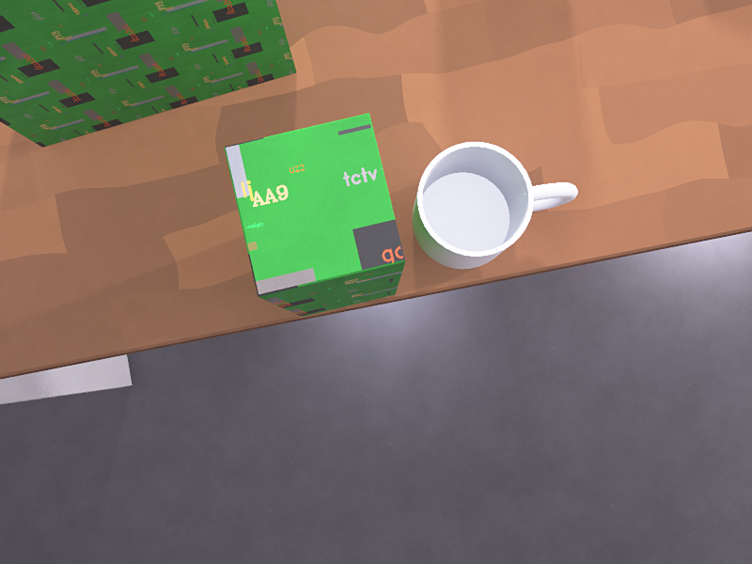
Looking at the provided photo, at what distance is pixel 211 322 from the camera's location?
56.6 centimetres

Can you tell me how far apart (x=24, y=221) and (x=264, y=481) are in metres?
0.84

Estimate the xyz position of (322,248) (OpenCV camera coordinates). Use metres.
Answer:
(-0.024, -0.015, 0.358)

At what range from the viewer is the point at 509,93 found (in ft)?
1.91

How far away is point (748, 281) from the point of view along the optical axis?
1346 mm

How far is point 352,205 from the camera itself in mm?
360

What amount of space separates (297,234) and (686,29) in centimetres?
38.9

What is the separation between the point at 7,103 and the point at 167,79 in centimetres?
10.0

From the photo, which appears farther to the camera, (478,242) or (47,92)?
(478,242)

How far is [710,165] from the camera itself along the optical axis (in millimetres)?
576

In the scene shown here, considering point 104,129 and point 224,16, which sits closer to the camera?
point 224,16

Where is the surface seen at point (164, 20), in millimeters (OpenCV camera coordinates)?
(-120, -149, 446)

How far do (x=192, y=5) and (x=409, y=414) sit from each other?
98.0 centimetres

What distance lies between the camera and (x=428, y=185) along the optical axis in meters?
0.56

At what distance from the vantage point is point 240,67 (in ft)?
1.78

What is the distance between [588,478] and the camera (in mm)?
1317

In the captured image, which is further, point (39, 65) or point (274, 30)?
point (274, 30)
